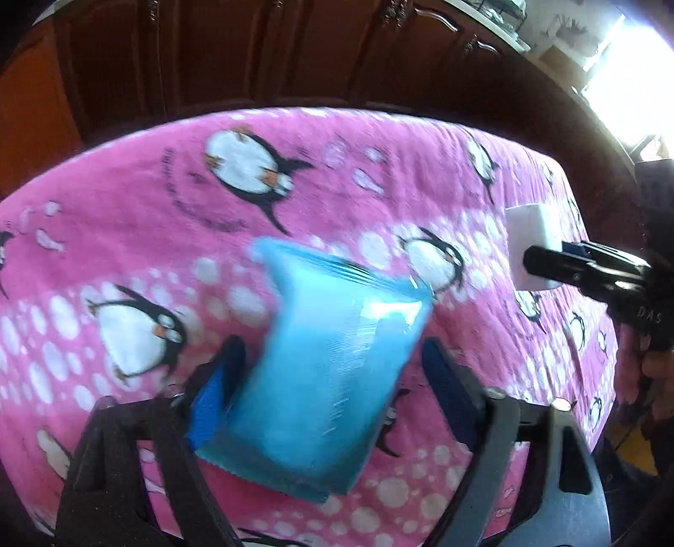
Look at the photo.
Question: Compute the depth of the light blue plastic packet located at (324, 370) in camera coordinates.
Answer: Roughly 93 mm.

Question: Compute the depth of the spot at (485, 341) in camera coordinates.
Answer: Roughly 165 mm.

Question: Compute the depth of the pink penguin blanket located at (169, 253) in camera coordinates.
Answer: Roughly 113 mm.

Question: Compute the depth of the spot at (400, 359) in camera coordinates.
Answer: Roughly 100 mm.

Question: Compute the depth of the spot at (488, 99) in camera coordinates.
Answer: Roughly 1035 mm.

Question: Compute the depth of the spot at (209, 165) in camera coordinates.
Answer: Roughly 110 mm.

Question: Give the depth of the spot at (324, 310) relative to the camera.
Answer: Roughly 102 mm.

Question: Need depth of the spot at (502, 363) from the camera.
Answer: Roughly 162 mm.

